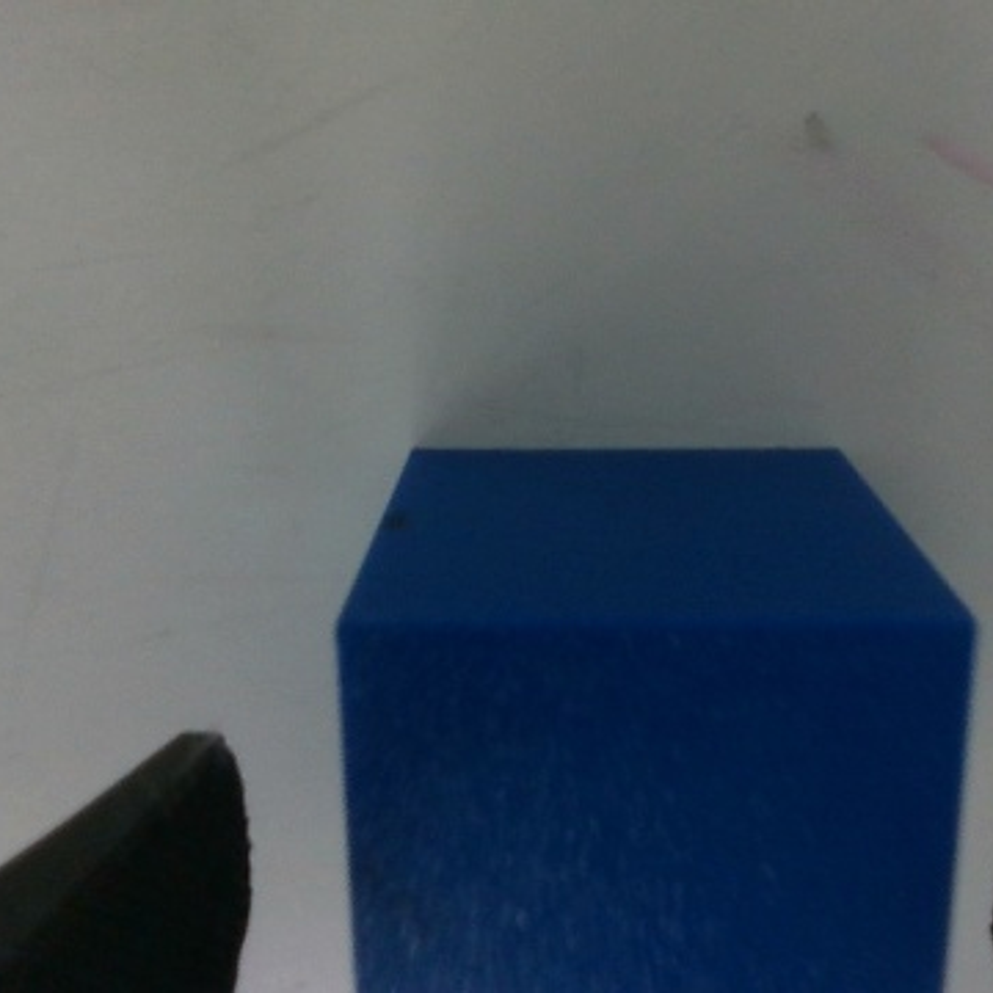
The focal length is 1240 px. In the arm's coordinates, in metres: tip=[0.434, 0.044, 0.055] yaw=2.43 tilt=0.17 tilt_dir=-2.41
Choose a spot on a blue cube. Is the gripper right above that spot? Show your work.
Blue cube: at (649, 688)
Going straight down, the gripper lands at: (618, 839)
Offset right in the image ≈ 0.001 m
Offset up in the image ≈ 0.021 m
Image right, in the arm's axes = (cos(yaw), sin(yaw)) = (cos(2.43), sin(2.43)) = (-0.757, 0.653)
Image up, in the arm's axes = (-sin(yaw), cos(yaw)) = (-0.653, -0.757)
Move = offset right × image right + offset up × image up = 0.001 × (-0.757, 0.653) + 0.021 × (-0.653, -0.757) = (-0.014, -0.015) m
Goal = tip + move = (0.434, 0.044) + (-0.014, -0.015) = (0.420, 0.029) m
Distance to move = √((-0.014)² + (-0.015)²) = 0.021 m
Lined up (within 0.02 m)? 0.021 ≥ 0.02, so no
